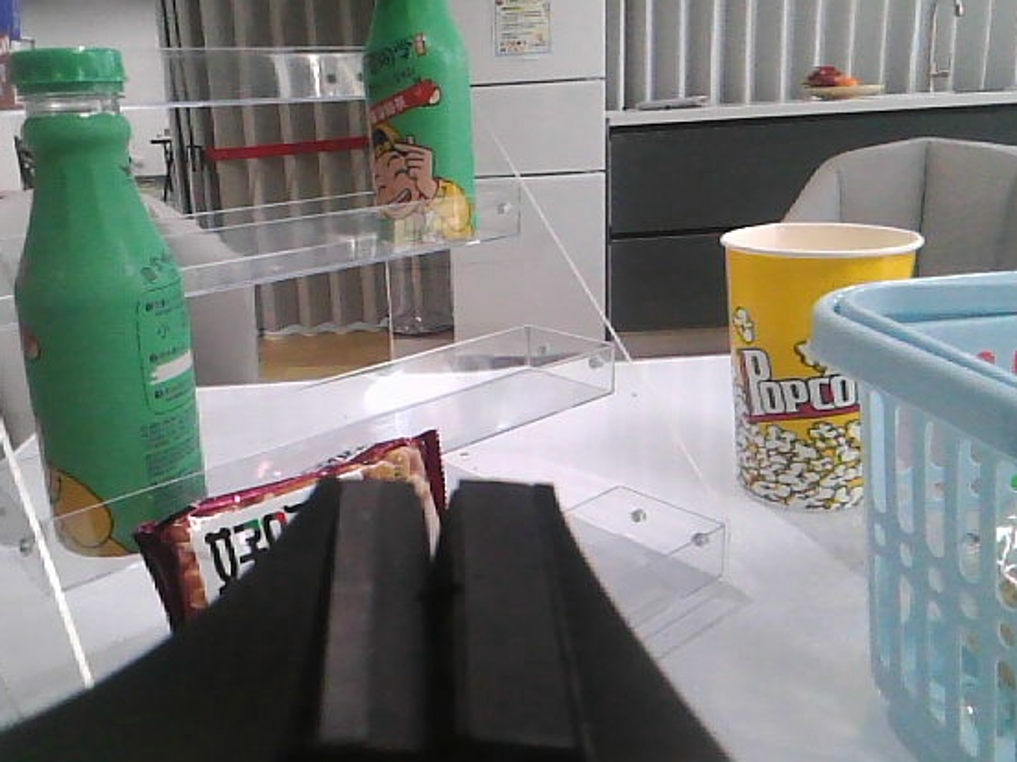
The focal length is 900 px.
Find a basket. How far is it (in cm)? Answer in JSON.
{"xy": [934, 347], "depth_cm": 31.0}
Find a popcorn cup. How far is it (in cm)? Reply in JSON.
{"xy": [798, 430], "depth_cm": 58.7}
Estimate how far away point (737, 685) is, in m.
0.436
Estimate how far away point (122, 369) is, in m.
0.362
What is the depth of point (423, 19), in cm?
53.0
